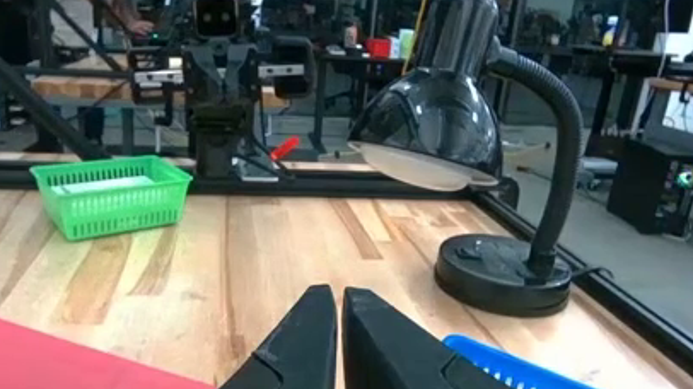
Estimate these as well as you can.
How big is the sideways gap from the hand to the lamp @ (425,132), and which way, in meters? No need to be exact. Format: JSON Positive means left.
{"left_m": -0.09}
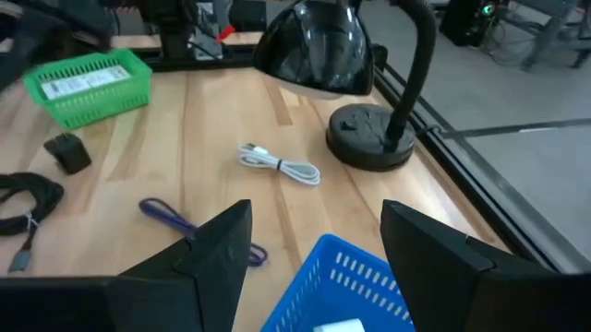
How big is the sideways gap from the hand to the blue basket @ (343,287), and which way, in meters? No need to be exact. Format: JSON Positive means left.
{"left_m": -0.04}
